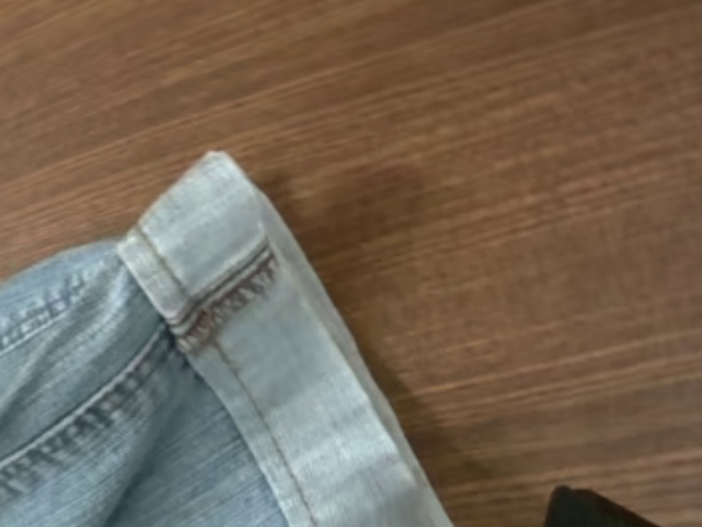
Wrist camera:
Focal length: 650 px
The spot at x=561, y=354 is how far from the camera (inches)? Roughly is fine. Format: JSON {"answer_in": 7}
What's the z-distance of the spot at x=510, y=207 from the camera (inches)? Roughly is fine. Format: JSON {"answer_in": 7}
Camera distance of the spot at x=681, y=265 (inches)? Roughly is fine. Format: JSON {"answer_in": 7}
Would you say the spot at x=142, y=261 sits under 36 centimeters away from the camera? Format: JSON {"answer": true}
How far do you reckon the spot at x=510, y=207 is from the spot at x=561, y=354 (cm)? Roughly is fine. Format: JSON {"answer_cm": 4}
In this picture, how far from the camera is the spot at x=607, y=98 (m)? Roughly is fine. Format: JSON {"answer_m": 0.19}
